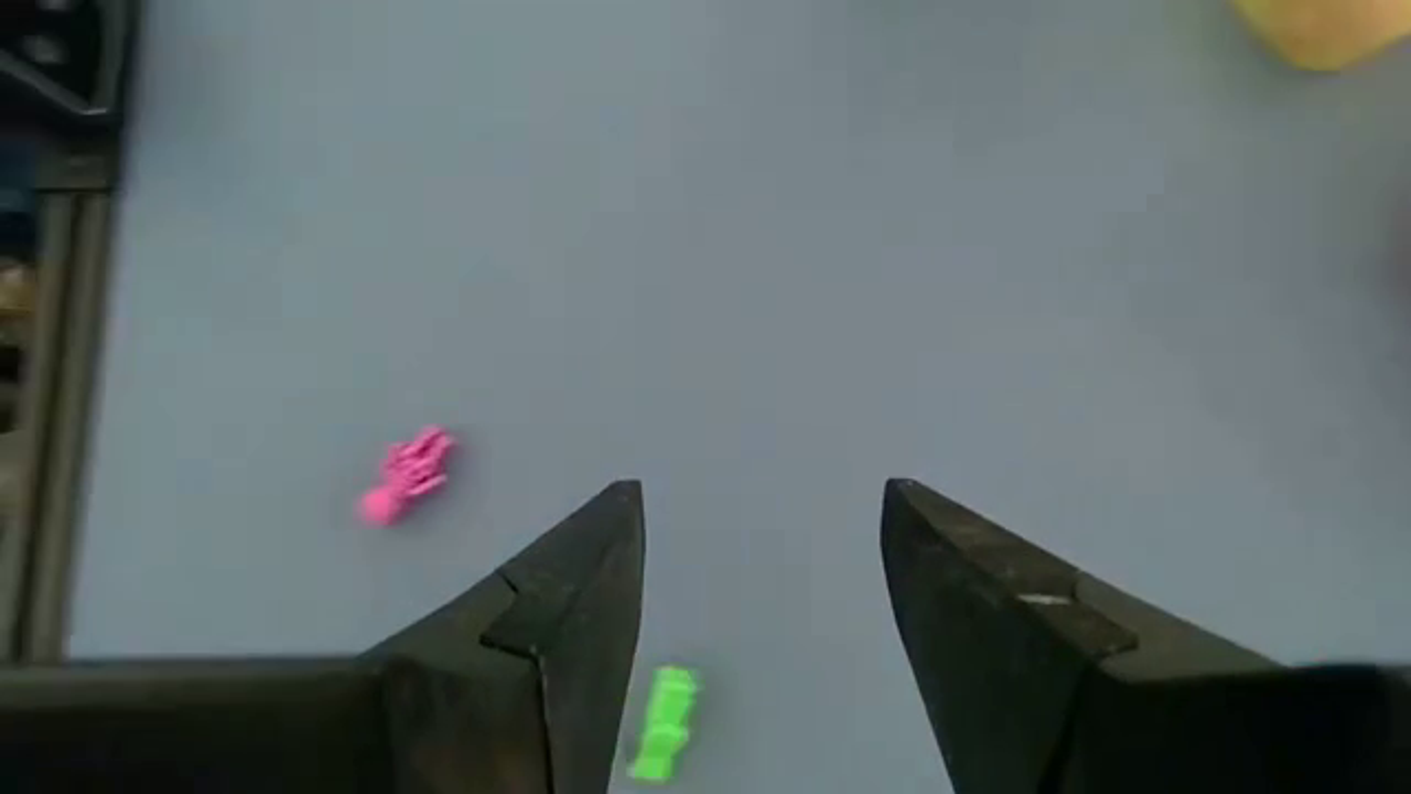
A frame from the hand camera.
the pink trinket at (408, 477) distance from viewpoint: 22.3 cm
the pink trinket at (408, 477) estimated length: 3.5 cm
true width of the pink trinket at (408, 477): 1.8 cm
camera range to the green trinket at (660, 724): 21.2 cm
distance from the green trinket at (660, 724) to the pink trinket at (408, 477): 10.7 cm
